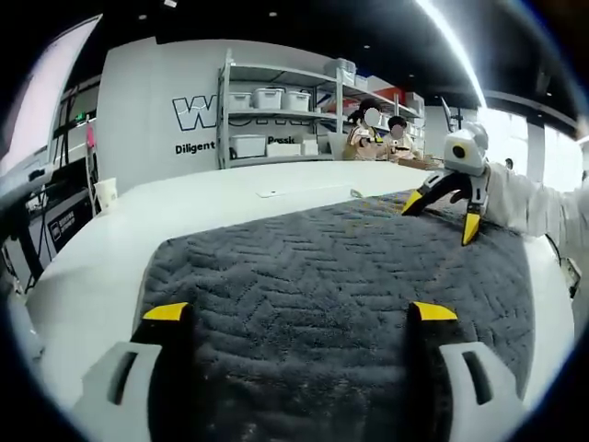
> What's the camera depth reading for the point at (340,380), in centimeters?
6.9
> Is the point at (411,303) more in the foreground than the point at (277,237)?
Yes
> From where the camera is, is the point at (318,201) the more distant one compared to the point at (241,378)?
Yes
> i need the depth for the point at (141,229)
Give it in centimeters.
23.6
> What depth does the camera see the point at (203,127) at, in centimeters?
209.1
